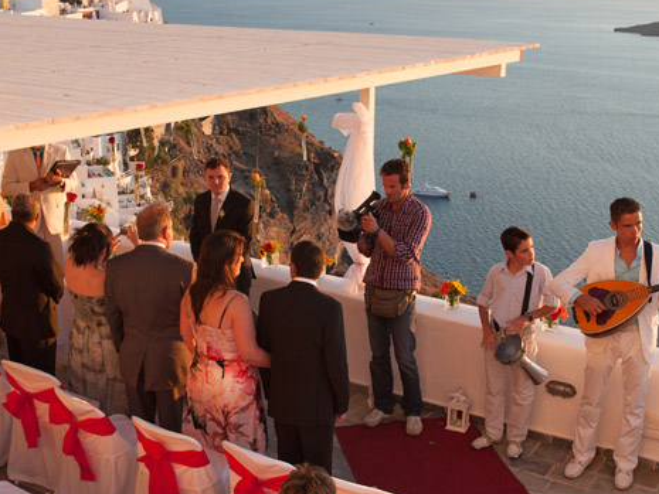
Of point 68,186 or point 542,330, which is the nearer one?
point 542,330

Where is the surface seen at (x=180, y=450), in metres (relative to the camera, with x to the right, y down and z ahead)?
(-0.77, 1.06, 4.46)

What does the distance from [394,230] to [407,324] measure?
0.68 metres

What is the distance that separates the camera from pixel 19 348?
19.5 feet

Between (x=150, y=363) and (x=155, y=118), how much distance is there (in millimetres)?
1544

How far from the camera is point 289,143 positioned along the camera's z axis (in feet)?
248

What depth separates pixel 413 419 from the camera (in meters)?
6.16

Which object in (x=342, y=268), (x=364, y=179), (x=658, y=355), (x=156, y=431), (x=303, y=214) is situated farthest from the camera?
(x=303, y=214)

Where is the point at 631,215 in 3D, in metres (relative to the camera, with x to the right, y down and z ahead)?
(1.75, -0.18, 5.10)

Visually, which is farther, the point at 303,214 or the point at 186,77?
the point at 303,214

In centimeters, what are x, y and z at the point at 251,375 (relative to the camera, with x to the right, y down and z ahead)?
(-45, 74, 495)

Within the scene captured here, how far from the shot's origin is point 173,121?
5.71m

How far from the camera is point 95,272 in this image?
211 inches

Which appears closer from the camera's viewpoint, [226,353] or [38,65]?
[226,353]

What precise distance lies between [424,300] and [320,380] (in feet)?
6.53

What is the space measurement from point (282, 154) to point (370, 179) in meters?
66.6

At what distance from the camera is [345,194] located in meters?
6.86

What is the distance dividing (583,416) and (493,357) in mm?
677

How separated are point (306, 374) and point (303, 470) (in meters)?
1.31

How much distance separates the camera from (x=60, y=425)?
502cm

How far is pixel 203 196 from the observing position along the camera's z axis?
628 centimetres

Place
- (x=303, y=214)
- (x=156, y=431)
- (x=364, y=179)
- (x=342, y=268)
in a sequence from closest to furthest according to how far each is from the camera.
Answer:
(x=156, y=431) < (x=364, y=179) < (x=342, y=268) < (x=303, y=214)

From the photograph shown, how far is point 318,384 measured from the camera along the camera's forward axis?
189 inches
